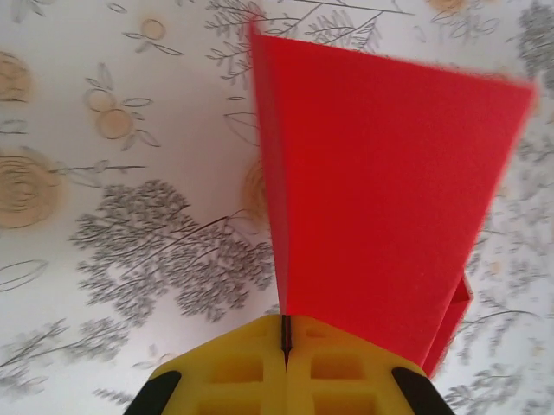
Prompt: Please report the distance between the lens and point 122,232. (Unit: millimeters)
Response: 136 mm

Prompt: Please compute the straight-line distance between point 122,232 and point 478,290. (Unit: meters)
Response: 0.226 m

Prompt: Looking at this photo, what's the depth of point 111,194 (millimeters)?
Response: 134 mm

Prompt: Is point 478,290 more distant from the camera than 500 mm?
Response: No

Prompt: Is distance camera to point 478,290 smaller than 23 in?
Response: Yes

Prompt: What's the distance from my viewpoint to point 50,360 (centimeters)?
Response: 12.7 cm

